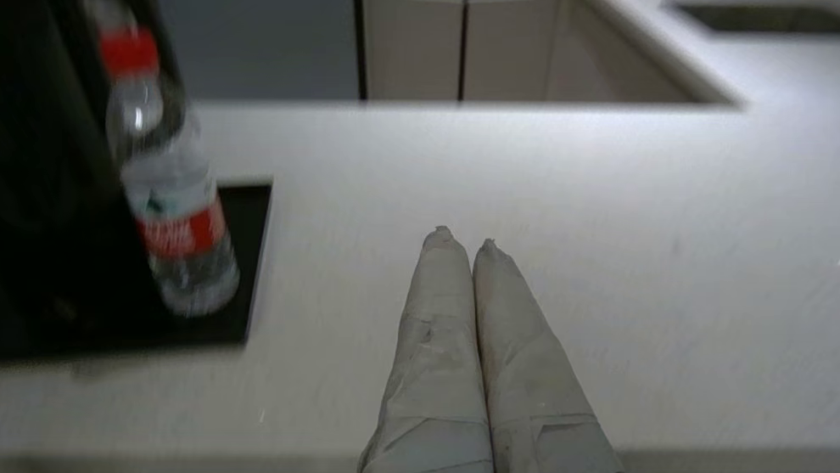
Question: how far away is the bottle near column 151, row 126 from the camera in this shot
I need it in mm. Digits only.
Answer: 357

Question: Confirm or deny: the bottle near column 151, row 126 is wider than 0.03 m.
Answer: yes

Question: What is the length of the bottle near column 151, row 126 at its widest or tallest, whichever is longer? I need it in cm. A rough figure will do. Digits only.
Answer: 21

